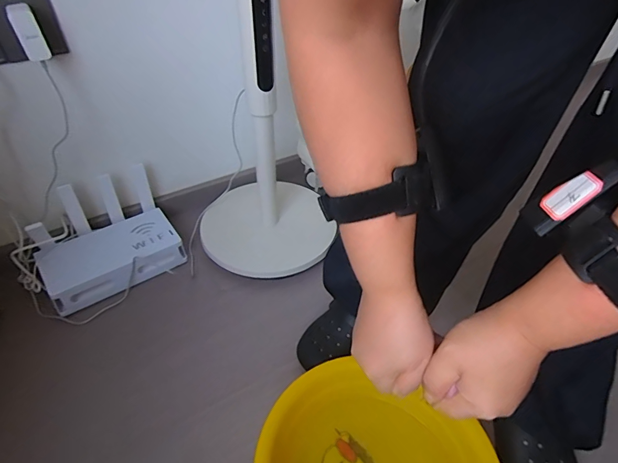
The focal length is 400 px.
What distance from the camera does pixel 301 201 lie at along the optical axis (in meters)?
0.897

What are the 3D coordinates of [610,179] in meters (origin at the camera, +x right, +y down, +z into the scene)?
(0.200, -0.035, 0.262)

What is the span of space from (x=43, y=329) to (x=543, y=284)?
30.90 inches

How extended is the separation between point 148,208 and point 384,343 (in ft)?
2.384

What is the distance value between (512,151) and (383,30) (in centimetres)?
27.7

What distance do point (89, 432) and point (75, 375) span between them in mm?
106

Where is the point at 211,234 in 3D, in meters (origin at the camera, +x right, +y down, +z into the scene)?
(-0.208, 0.006, 0.846)

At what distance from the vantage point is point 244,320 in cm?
71.9

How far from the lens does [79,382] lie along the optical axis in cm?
63.9

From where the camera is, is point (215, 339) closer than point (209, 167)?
Yes

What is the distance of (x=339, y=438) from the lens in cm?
56.7

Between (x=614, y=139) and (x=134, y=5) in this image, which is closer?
(x=614, y=139)

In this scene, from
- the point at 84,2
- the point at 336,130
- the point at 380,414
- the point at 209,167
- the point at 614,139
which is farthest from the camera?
the point at 209,167

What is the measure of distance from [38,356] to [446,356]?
68.2cm

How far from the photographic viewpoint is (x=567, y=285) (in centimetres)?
25.1

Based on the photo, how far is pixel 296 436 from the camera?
53.5cm

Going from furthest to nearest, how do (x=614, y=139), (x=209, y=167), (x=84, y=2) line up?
(x=209, y=167)
(x=84, y=2)
(x=614, y=139)

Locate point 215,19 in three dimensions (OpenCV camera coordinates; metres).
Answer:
(-0.192, -0.436, 0.810)

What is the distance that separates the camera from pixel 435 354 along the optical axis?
300mm

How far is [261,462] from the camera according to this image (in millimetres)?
474

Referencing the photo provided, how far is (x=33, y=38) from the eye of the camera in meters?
0.571

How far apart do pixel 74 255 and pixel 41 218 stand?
0.096 metres
